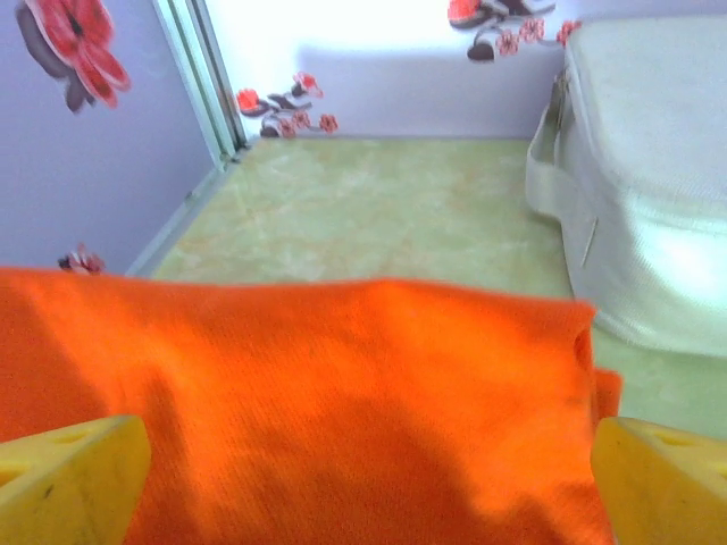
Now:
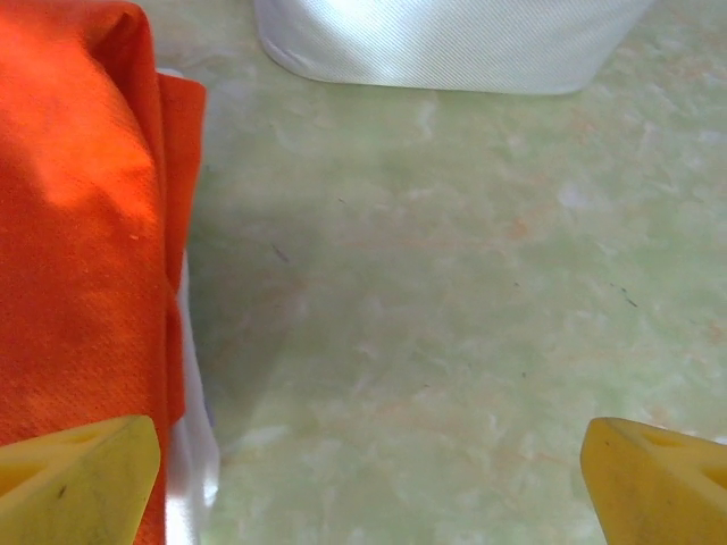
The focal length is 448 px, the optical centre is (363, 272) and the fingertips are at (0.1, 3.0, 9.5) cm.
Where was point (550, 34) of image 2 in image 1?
out of view
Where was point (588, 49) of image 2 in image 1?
out of view
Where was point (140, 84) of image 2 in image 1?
[583, 380]
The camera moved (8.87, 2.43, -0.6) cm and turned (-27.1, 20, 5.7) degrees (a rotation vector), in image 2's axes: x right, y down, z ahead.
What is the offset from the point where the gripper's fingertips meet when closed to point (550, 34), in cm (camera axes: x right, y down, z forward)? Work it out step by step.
Same point in image 1: out of view, so can't triangulate
Depth ≈ 23.4 cm
Right of the camera ≈ 9.9 cm
Down from the camera ≈ -12.6 cm
From the fingertips = (right, down, depth) - fingertips = (9.9, -12.6, 23.4) - (0.1, 3.0, 9.5) = (9.8, -15.6, 13.9) cm
Would the fingertips close on that exact spot? no
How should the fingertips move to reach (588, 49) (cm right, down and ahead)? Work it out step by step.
Same point in image 1: out of view, so can't triangulate
Depth ≈ 24.8 cm
Right of the camera ≈ 12.7 cm
Down from the camera ≈ -12.5 cm
From the fingertips = (right, down, depth) - fingertips = (12.7, -12.5, 24.8) - (0.1, 3.0, 9.5) = (12.6, -15.5, 15.3) cm
Would the fingertips close on that exact spot? no
